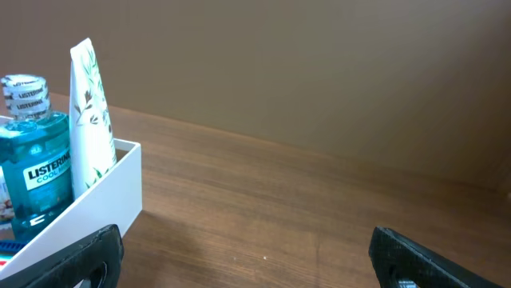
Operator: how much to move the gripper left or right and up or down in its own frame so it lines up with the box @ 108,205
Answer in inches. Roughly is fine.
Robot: Left 6 inches; down 4 inches
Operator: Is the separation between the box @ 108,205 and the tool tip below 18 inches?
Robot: Yes
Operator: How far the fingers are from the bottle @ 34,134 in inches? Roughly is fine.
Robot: 10 inches
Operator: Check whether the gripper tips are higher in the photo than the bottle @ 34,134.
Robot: No
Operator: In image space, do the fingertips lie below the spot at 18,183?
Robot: Yes
